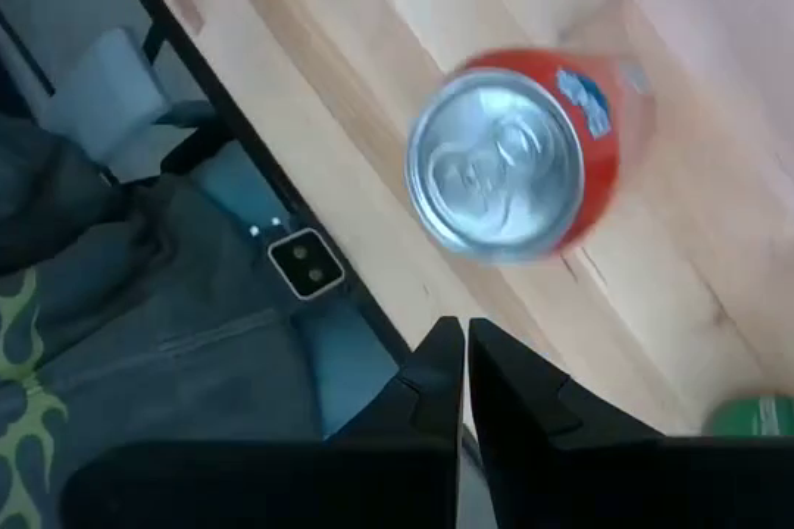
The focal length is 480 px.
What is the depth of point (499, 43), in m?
0.24
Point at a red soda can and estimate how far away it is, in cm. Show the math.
Position in the image: (516, 156)
Edge pixels: (530, 47), (530, 259)
Apparent size = 259 - 47 = 212 px
True size ≈ 5.7 cm
Distance from the camera = focal length * true size / apparent size = 480 * 5.7 / 212 = 12.9 cm
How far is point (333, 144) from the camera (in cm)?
31.2
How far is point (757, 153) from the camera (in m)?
0.20
